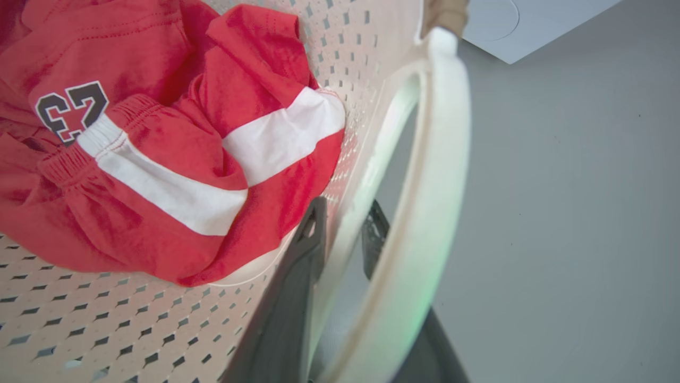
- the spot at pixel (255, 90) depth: 0.20 metres.
